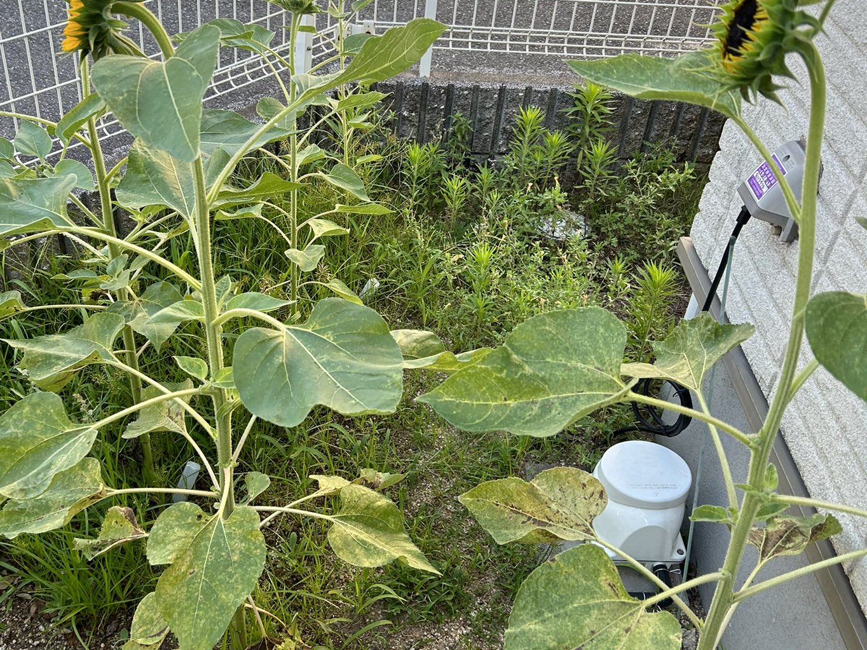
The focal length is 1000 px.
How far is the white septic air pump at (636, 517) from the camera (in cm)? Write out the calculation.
Edge pixels: (642, 440), (642, 594)
Real span ≈ 37.7 cm
Span in pixels = 594 - 440 = 154 px
Distance from the camera = focal length · real span / span in pixels = 1000 · 37.7 / 154 = 244.8 cm
